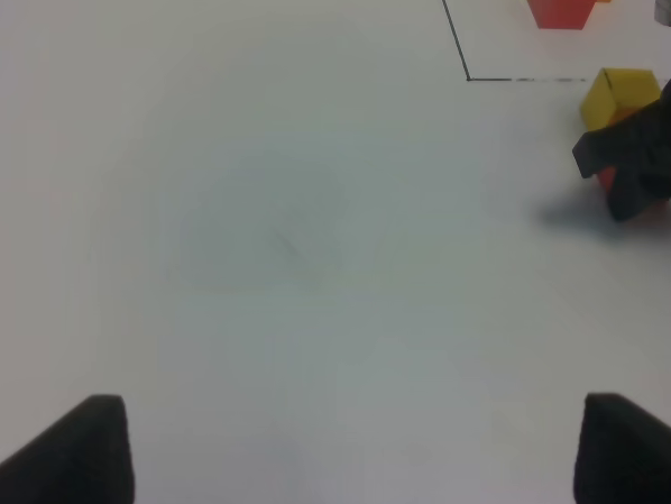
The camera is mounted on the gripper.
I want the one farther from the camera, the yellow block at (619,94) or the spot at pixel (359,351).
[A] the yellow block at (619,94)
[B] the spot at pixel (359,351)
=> A
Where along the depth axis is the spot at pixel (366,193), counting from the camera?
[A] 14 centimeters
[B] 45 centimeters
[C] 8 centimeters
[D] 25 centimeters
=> B
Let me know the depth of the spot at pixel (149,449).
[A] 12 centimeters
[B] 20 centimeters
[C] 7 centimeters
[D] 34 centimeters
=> D
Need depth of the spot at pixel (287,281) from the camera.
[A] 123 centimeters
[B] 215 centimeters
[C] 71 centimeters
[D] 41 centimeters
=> D
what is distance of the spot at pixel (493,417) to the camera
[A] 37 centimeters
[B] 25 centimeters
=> A
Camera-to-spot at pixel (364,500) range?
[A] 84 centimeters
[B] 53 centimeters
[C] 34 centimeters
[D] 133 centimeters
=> C
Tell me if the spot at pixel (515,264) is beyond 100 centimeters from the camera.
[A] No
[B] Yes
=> A
